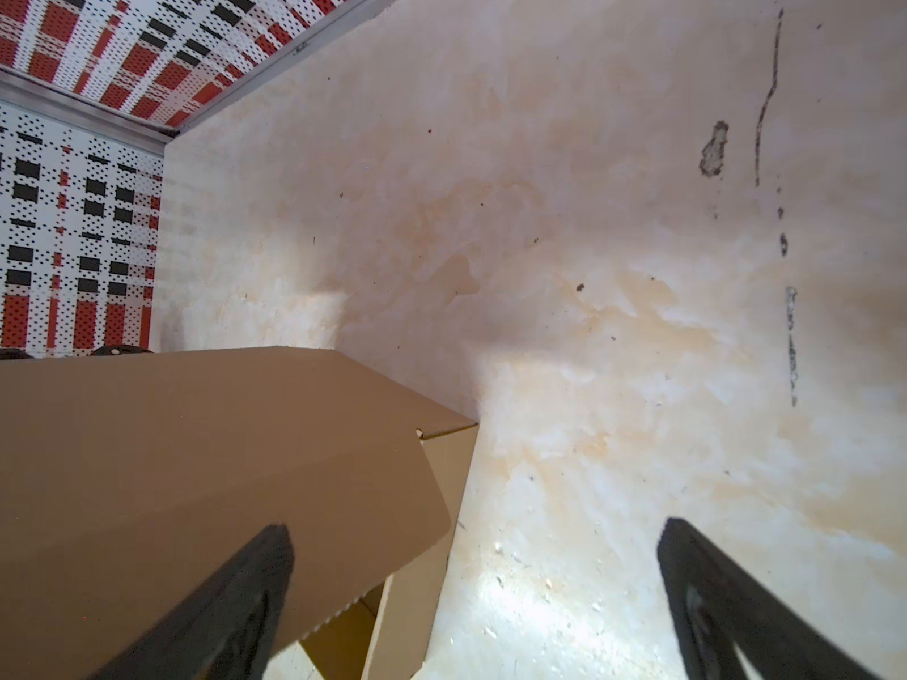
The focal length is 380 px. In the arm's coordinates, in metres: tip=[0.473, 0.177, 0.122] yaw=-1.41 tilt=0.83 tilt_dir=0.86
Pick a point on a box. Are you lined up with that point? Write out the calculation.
Box: at (106, 471)
Spot straight below the gripper: (598, 470)
Offset right in the picture ≈ -0.107 m
Offset up in the picture ≈ 0.013 m
Picture right, in the arm's axes = (cos(yaw), sin(yaw)) = (cos(-1.41), sin(-1.41)) = (0.160, -0.987)
Picture up, in the arm's axes = (-sin(yaw), cos(yaw)) = (0.987, 0.160)
Move = offset right * picture right + offset up * picture up = -0.107 * (0.160, -0.987) + 0.013 * (0.987, 0.160) = (-0.004, 0.108) m
Target = tip + move = (0.473, 0.177) + (-0.004, 0.108) = (0.469, 0.285) m
Length of the move = sqrt((-0.004)^2 + 0.108^2) = 0.108 m
Lined up (within 0.02 m)? 0.108 >= 0.02, so no
